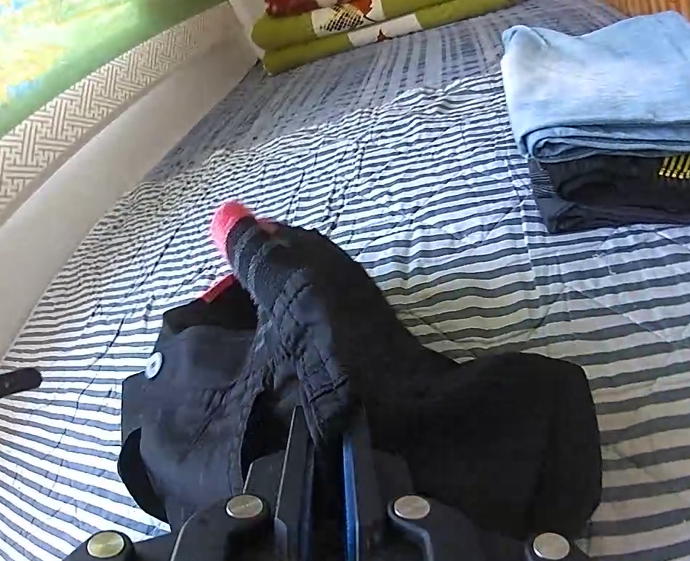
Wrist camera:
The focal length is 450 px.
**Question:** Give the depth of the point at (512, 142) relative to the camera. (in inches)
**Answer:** Estimated at 20.9 inches.

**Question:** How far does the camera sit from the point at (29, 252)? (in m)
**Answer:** Estimated at 0.865 metres.

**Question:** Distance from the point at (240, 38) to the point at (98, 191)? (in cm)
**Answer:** The distance is about 103.1 centimetres.

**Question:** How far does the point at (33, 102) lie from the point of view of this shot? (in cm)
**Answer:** Approximately 82.9 centimetres.

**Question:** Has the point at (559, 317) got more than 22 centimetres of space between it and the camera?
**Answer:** yes

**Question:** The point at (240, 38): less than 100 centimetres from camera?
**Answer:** no

